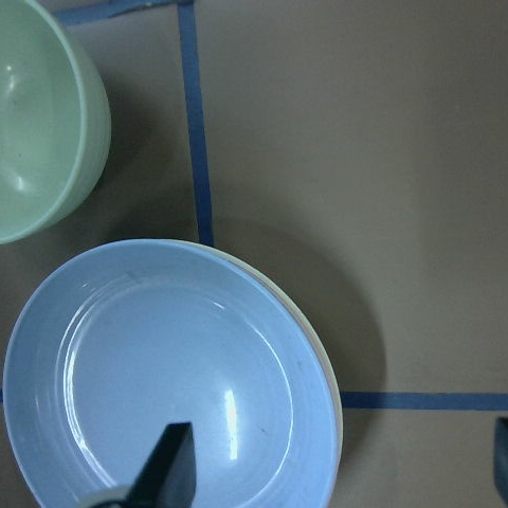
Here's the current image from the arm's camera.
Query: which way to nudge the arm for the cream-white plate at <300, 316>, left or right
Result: Left.
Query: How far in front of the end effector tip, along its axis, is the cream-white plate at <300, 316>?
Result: Approx. 10.7 cm.
